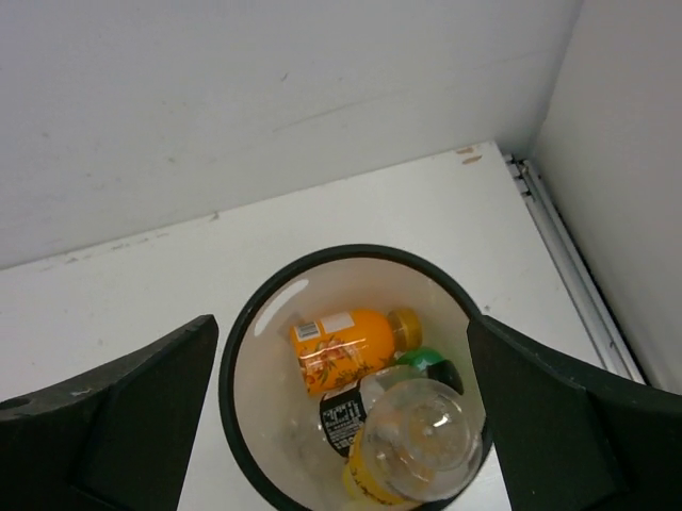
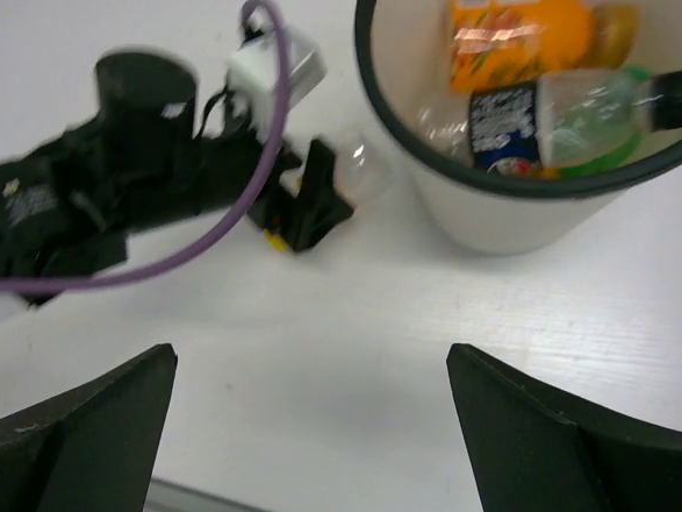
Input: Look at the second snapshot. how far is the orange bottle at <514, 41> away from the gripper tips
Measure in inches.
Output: Looks like 10.0 inches.
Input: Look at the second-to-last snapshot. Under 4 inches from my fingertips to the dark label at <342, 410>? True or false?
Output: false
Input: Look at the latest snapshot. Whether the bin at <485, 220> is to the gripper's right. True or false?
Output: true
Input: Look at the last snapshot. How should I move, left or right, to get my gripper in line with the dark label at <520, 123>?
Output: For the dark label at <520, 123>, it's right.
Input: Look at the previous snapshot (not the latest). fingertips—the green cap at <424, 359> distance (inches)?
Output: 8.5 inches from the fingertips.
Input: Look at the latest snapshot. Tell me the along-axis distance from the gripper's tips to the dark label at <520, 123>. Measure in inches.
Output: Around 6.3 inches to go.
